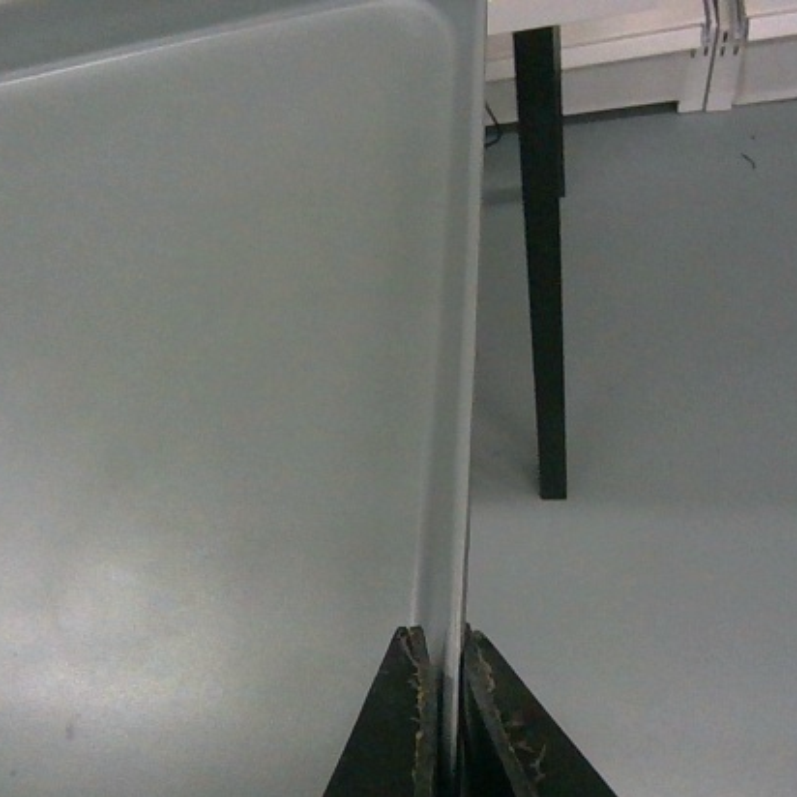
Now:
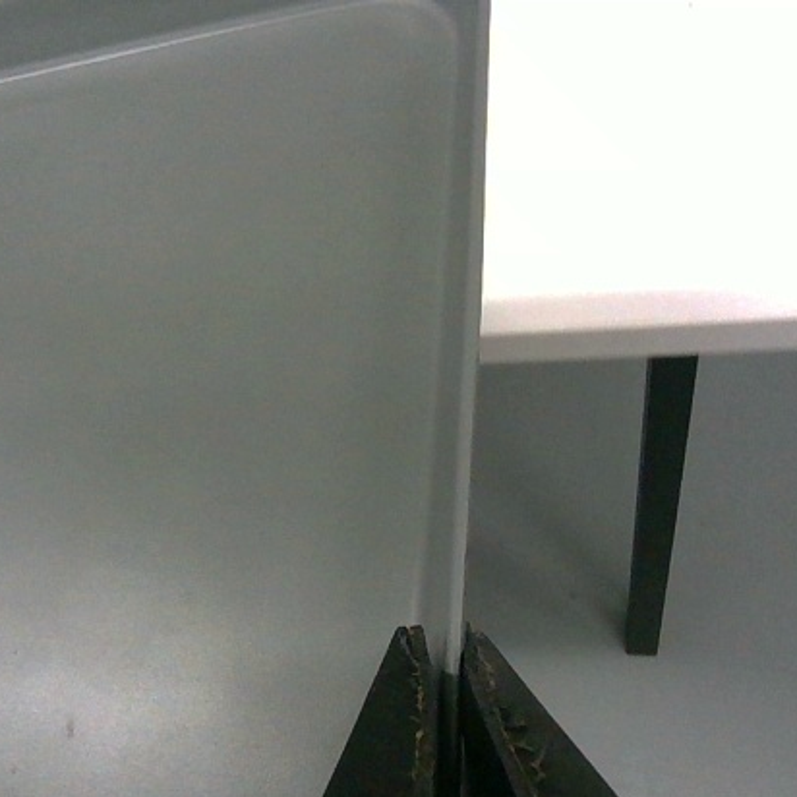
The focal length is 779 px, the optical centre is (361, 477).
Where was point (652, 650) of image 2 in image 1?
[562, 494]
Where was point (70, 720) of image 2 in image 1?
moved
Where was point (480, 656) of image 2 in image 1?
on the gripper
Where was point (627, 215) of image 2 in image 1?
out of view
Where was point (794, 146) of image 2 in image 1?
out of view
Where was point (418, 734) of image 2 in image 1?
on the gripper
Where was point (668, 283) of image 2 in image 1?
out of view
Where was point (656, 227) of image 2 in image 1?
out of view
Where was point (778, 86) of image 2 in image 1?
out of view
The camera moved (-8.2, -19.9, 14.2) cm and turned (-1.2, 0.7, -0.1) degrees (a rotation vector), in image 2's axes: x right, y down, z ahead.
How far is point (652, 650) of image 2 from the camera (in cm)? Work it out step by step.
Match in image 1: (562, 494)
Lens distortion: small
Corrected for the turn = (562, 494) rotated by (1.2, -0.7, 0.1) degrees = (552, 478)
Disparity in y = 478 - 650 = -172 px
Pixels from centre = 478 - 477 = 1 px
Depth = (focal length * move down - pixels from centre * move ahead) / disparity = (779 * (-19.9) - 1 * 14.2) / (-172) = (-15502.1 - 14.2) / (-172) = -15516.3 / (-172) = 90.2 cm
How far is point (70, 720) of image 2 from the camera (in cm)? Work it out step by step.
Match in image 1: it moved, so can't triangulate
Depth ~ 11.8 cm
